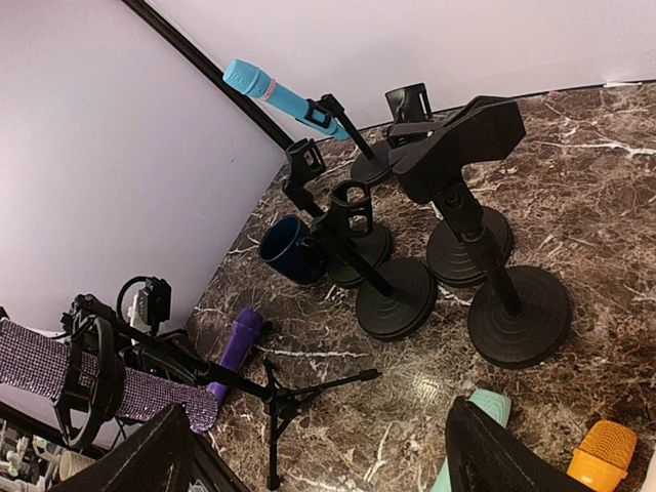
Suppose someone pokes the black stand at x=520, y=313 so it slides right in the picture; does it go toward the centre or away from the centre of the frame?
Answer:
away from the centre
Which direction, right or left, do you sweep the blue cup to get it farther from the gripper, as the camera sees it?
Answer:
left
